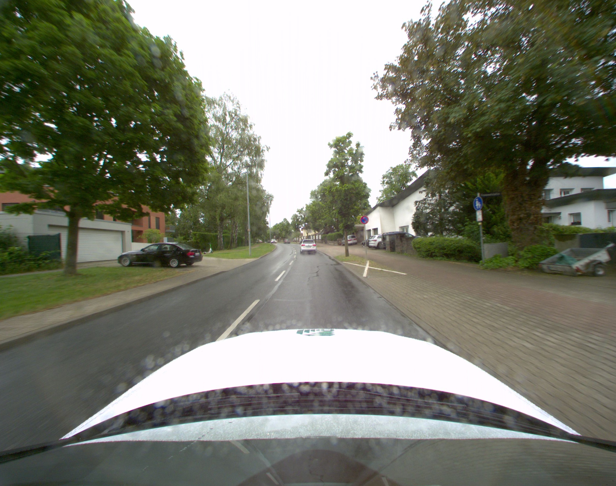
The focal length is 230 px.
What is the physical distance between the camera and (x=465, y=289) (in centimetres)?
612

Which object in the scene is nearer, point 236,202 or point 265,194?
point 236,202

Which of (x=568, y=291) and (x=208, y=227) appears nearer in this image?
(x=568, y=291)

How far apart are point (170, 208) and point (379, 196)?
5200cm

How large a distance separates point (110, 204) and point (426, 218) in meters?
18.7

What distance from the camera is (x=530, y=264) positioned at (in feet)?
28.8

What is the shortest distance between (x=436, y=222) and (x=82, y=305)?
17.4 metres

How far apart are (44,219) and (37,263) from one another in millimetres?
3538

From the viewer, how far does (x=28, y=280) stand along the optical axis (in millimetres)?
7867

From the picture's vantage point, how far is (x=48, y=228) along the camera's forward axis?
1336cm

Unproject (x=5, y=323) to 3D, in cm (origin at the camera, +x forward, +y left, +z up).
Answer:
(421, 560, -148)

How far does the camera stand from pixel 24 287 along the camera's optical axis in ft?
22.8

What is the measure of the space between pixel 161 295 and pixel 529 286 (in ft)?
33.1

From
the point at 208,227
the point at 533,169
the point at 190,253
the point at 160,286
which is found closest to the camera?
the point at 160,286

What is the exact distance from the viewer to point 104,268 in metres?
11.4

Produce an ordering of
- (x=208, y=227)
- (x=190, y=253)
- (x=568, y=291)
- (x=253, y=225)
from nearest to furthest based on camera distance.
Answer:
(x=568, y=291) < (x=190, y=253) < (x=208, y=227) < (x=253, y=225)

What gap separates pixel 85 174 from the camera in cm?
736

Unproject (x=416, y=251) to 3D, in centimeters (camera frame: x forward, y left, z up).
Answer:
(1689, -762, -73)

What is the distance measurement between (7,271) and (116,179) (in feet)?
23.3

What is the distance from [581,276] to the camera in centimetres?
688

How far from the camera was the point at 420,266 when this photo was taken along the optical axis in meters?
11.0

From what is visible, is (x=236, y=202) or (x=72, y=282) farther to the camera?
(x=236, y=202)

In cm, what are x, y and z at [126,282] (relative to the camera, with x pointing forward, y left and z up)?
(856, 691, -148)
